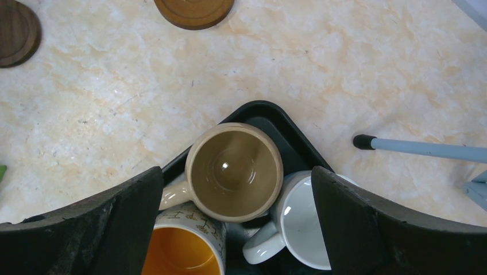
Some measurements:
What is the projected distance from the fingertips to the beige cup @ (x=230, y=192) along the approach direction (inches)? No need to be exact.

2

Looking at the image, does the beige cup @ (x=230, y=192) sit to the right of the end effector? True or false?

false

